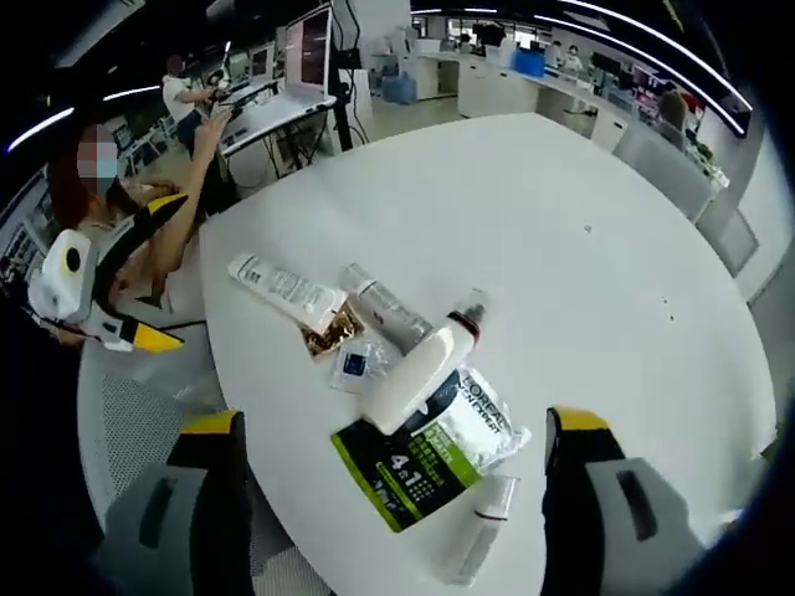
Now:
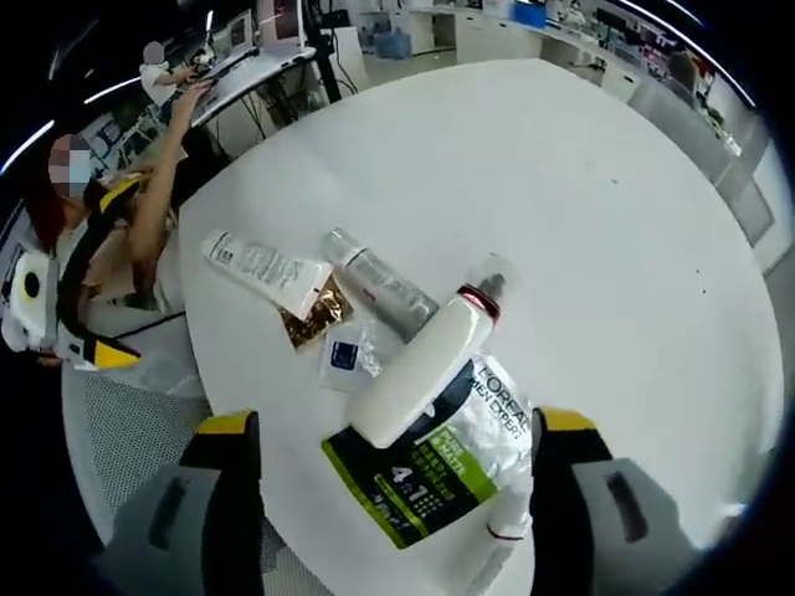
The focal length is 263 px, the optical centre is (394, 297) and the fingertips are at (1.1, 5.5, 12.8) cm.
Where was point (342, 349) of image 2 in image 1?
[353, 359]
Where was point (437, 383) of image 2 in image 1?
[430, 383]
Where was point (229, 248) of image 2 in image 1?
[256, 270]
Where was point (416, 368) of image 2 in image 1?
[411, 374]
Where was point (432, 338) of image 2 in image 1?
[425, 351]
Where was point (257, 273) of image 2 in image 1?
[282, 294]
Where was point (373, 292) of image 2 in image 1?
[382, 315]
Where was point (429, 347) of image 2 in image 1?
[421, 358]
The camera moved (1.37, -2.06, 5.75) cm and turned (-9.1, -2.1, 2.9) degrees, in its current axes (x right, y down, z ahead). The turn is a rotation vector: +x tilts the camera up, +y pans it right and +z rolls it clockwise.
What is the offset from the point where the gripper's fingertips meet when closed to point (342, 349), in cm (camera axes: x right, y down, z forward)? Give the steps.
Same point in image 1: (353, 359)
Lens distortion: small
Without the rotation = (353, 359) rotated by (9.1, 2.1, -2.9) degrees = (366, 318)
Disparity in y = 318 - 349 = -31 px
Pixels from centre = 318 - 297 = 21 px
Depth = (focal length × move down - pixels from centre × move ahead) / disparity = (263 × (-2.06) - 21 × 5.75) / (-31) = (-541.78 - 120.75) / (-31) = -662.53 / (-31) = 21.4 cm
Right of the camera ≈ -4.4 cm
Down from the camera ≈ 4.4 cm
Offset = (right, down, depth) - fingertips = (-4.4, 4.4, 21.4) - (1.1, 5.5, 12.8) = (-5.5, -1.1, 8.6) cm
Between the fingers? no
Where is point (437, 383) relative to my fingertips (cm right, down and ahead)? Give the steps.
Same point in image 1: (430, 383)
Lens distortion: small
Without the rotation = (430, 383) rotated by (9.1, 2.1, -2.9) degrees = (442, 337)
Disparity in y = 337 - 383 = -46 px
Pixels from centre = 337 - 297 = 40 px
Depth = (focal length × move down - pixels from centre × move ahead) / disparity = (263 × (-2.06) - 40 × 5.75) / (-46) = (-541.78 - 230) / (-46) = -771.78 / (-46) = 16.8 cm
Right of the camera ≈ 2.9 cm
Down from the camera ≈ 5.8 cm
Offset = (right, down, depth) - fingertips = (2.9, 5.8, 16.8) - (1.1, 5.5, 12.8) = (1.8, 0.3, 4.0) cm
Between the fingers? no
